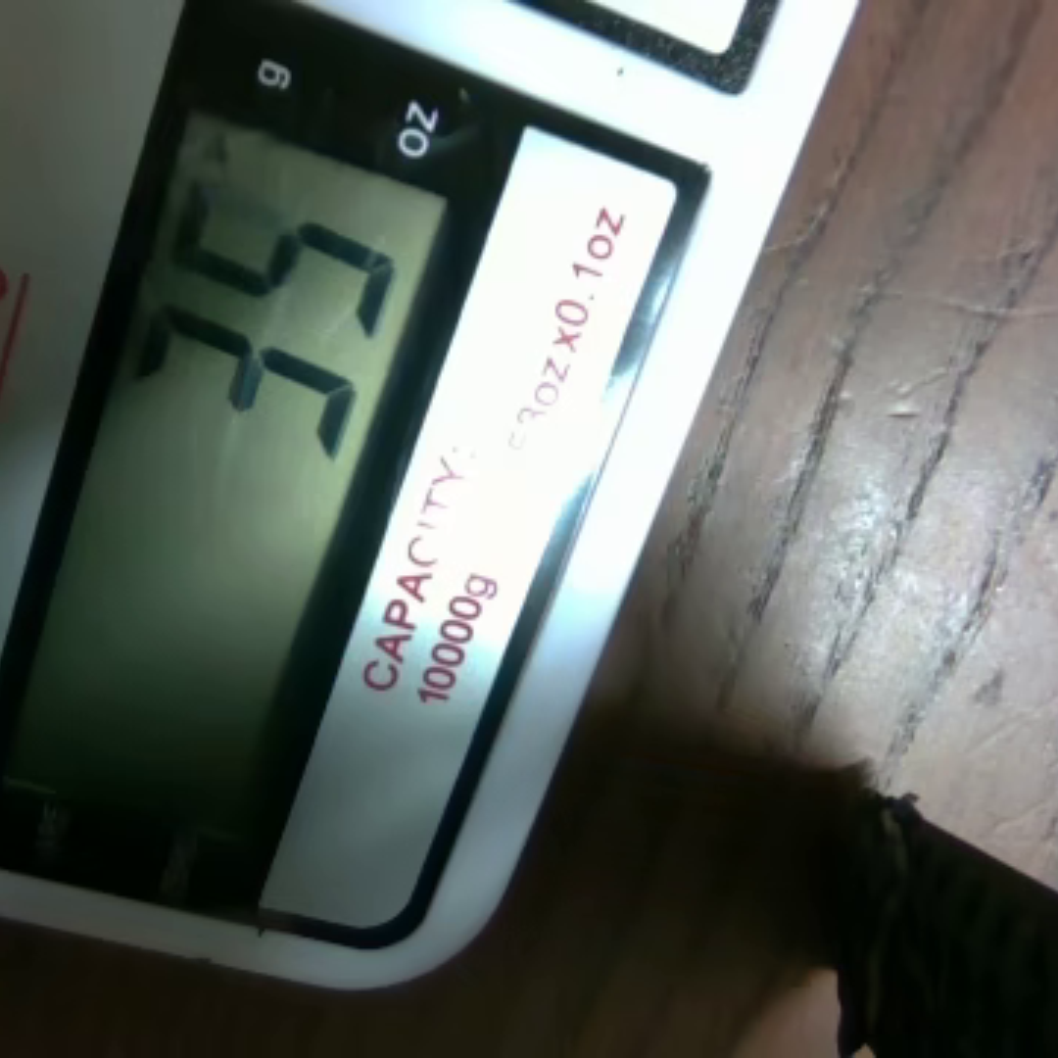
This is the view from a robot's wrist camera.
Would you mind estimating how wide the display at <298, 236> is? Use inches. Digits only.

0.7

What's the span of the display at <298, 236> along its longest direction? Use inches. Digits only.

2.1

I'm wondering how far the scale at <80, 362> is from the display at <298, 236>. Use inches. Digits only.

0.7

